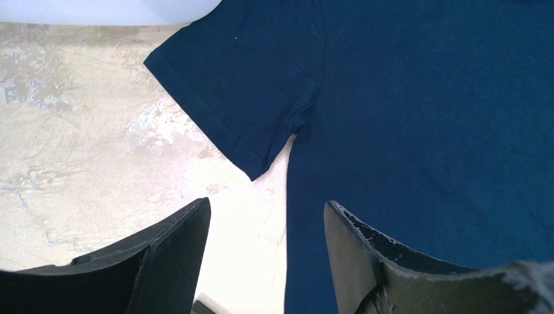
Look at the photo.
Prompt: What's the depth of the point at (377, 175) in this frame in cm?
Response: About 29.4 centimeters.

Prompt: what depth is the point at (290, 296) at
Use cm.
Response: About 29.3 centimeters.

Prompt: Determine whether the point at (263, 178) is located at a distance greater than 20 centimeters from the camera. Write 1 for yes and 0 for no.
Response: 1

Prompt: Depth of the point at (146, 86) from the viewer in cm?
Response: About 30.1 centimeters.

Prompt: Say whether the point at (213, 260) sits closer to the lens than the point at (115, 246) does. Write 1 for yes and 0 for no.
Response: 0

Prompt: The point at (330, 174) is how far from the camera in cm?
Response: About 29.5 centimeters.

Prompt: what's the real distance the point at (115, 246) to the point at (213, 260)
Use cm.
Response: About 22.7 centimeters.

